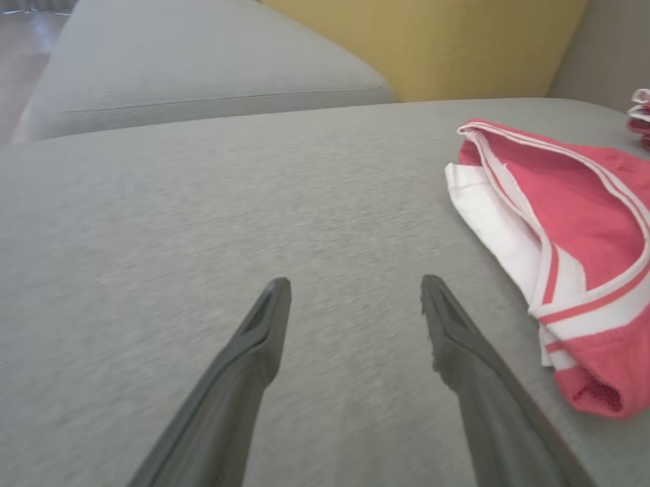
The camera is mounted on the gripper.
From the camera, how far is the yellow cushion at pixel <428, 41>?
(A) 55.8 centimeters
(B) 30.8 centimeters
(A)
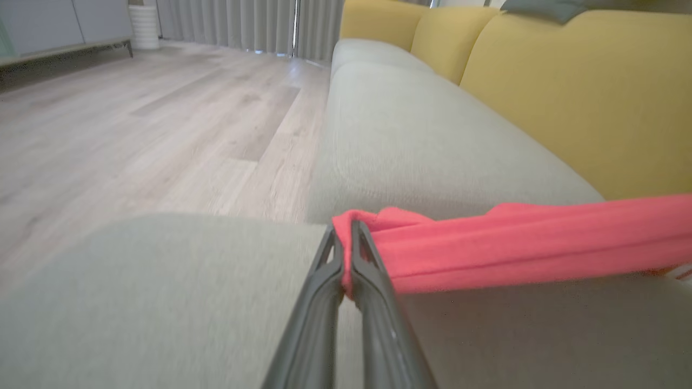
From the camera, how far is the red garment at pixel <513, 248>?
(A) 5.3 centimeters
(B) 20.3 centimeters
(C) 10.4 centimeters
(C)
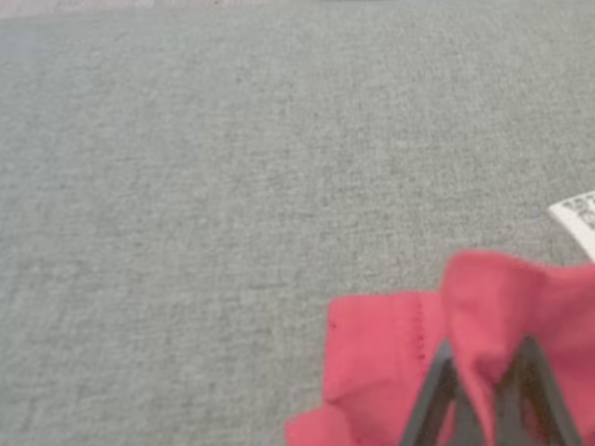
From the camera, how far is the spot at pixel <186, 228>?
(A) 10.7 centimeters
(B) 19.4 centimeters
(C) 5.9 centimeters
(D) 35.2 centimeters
(B)
